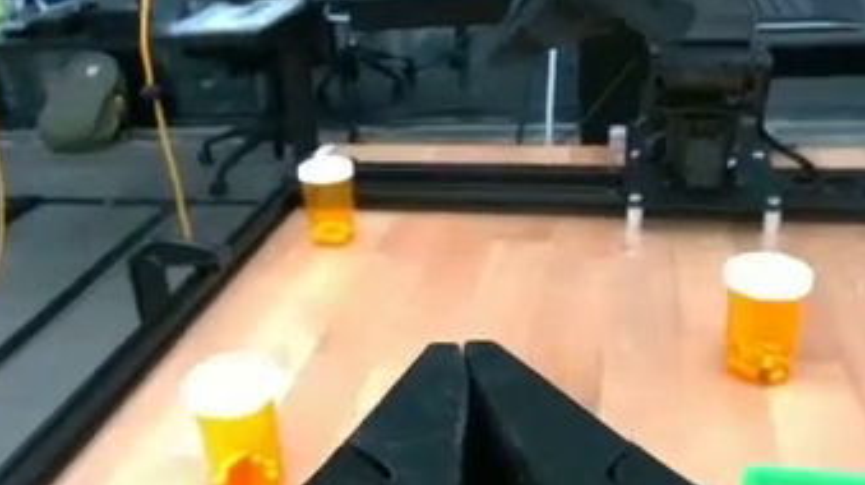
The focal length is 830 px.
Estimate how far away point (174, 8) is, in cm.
240.5
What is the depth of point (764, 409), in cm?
46.3
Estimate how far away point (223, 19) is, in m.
2.21
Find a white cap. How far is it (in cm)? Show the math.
Pixel: (769, 274)
Opposite edges: (723, 275), (812, 275)
Span in pixels = 812 − 723 = 89 px
Actual span ≈ 4.8 cm
Distance = focal length × actual span / span in pixels = 830 × 4.8 / 89 = 44.8 cm
